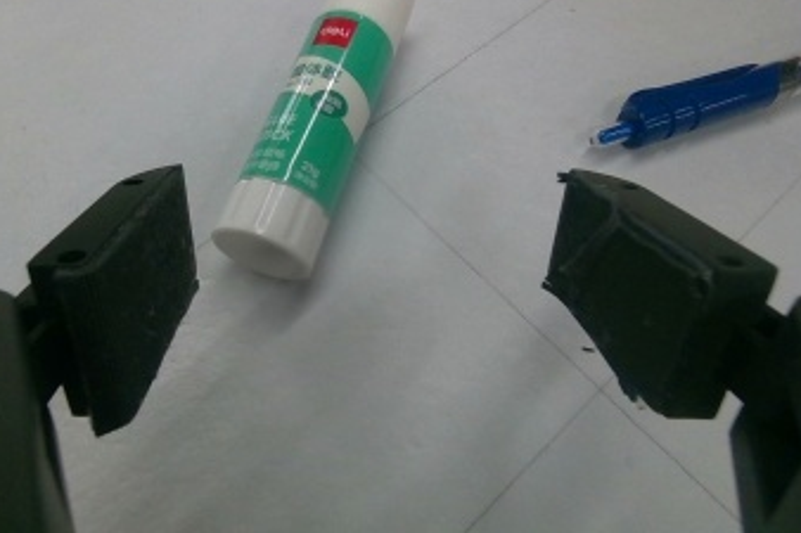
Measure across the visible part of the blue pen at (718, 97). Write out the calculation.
Physical span ≈ 1.3 cm
Edge pixels: (710, 74), (725, 117)
Span in the image = sqrt((725 - 710)^2 + (117 - 74)^2) = 46 px
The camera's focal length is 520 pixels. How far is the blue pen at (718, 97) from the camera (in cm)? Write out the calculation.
Distance = focal length * physical span / span in the image = 520 * 1.3 / 46 = 14.7 cm
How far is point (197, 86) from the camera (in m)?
0.162
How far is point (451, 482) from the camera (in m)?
0.112
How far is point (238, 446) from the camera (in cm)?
11.6
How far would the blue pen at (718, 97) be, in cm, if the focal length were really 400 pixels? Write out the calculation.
Distance = focal length * physical span / span in the image = 400 * 1.3 / 46 = 11.3 cm
